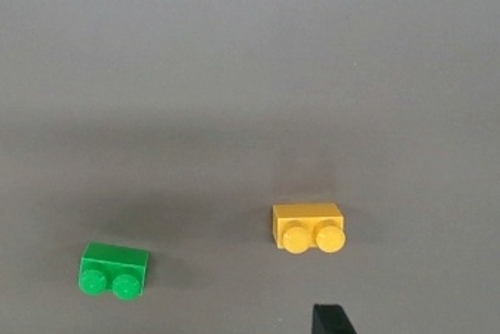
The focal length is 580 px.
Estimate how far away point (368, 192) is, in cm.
57.2
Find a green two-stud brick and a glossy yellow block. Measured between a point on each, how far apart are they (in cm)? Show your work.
Green two-stud brick: pixel (114, 269), depth ≈ 54.7 cm
Glossy yellow block: pixel (303, 226), depth ≈ 53.7 cm
Difference across the image ≈ 18.2 cm
Depth difference = 54.7 − 53.7 = 1.0 cm
Distance = √(difference across the image² + depth difference²) = √(18.2² + 1.0²) = 18.2 cm
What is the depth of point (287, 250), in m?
0.53
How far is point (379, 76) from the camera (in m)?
0.55
